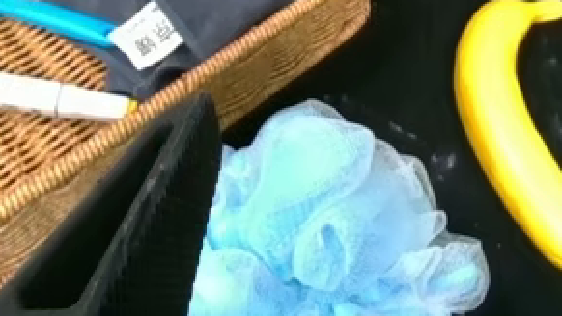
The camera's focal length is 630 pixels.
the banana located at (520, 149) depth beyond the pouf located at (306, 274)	9 centimeters
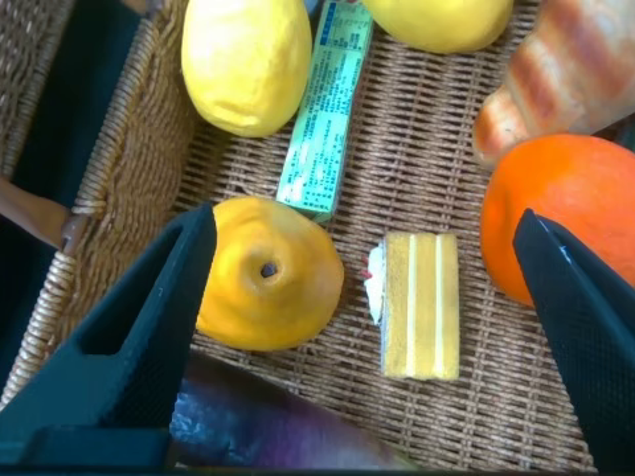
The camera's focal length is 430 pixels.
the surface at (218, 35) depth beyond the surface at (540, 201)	3 centimeters
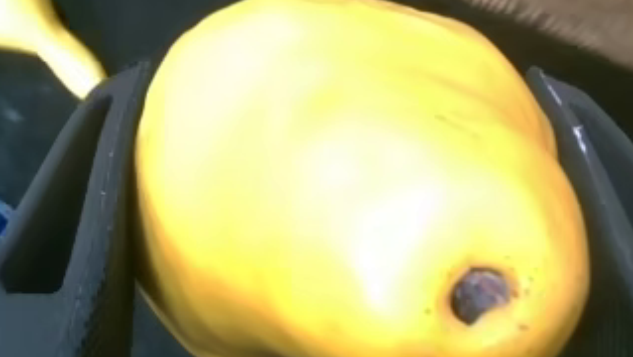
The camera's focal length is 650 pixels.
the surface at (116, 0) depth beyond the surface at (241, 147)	14 centimeters
